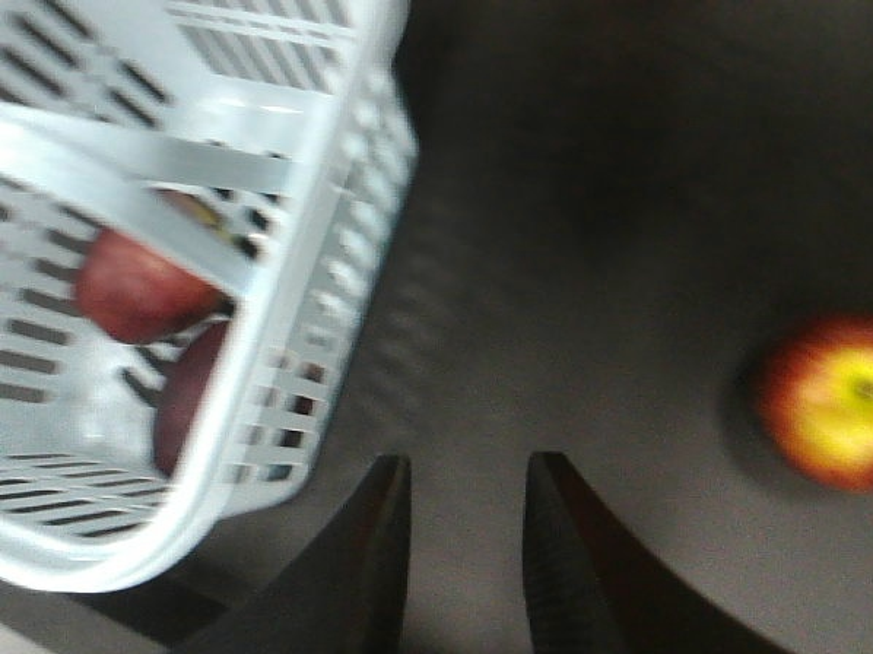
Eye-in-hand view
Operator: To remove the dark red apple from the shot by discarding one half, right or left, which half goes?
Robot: left
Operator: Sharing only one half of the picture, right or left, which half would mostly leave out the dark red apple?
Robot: right
